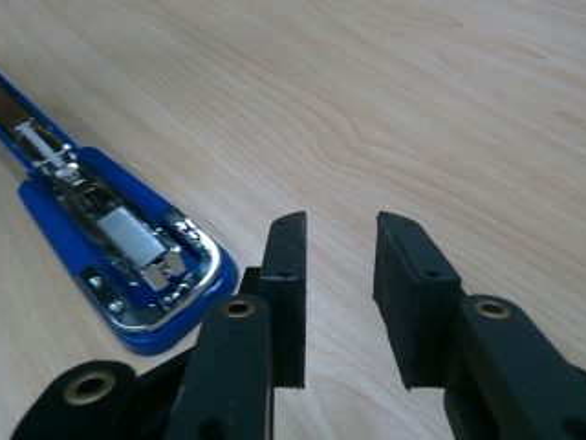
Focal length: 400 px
The camera is separated from pixel (537,343) by 6.0 cm.
The distance between the lens and the stapler near (94,220) is 17.3 cm.
Pixel (198,189) lies at roughly 22.4 cm from the camera.
Along the optical axis, pixel (510,114) is offset behind pixel (504,184) by 3.4 cm.
